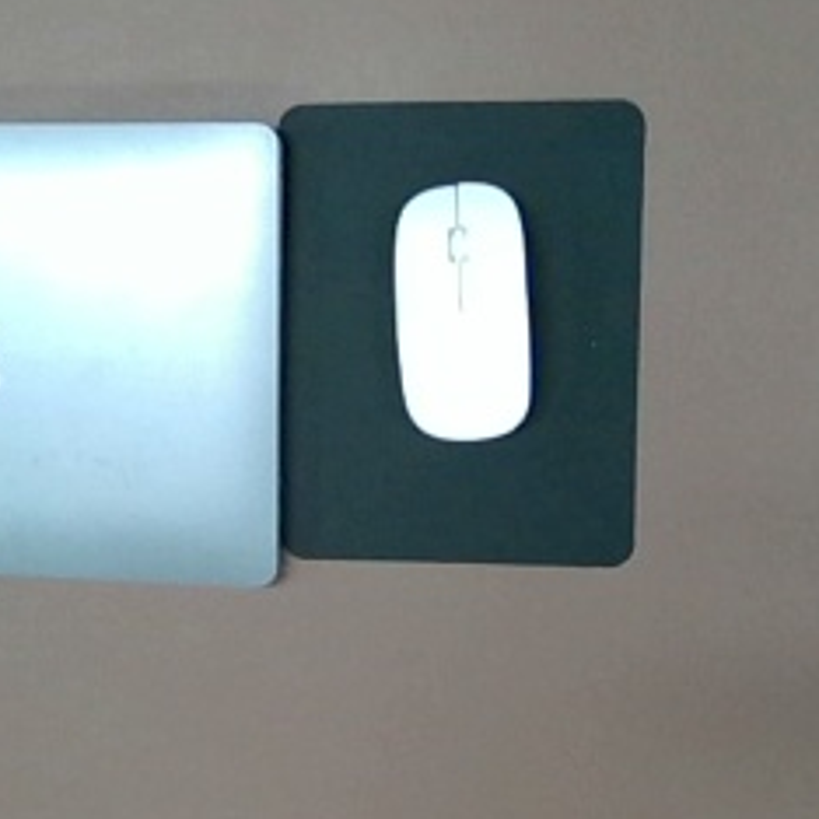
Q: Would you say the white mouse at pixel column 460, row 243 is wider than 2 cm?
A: Yes.
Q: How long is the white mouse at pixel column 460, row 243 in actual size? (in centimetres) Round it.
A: Around 11 cm.
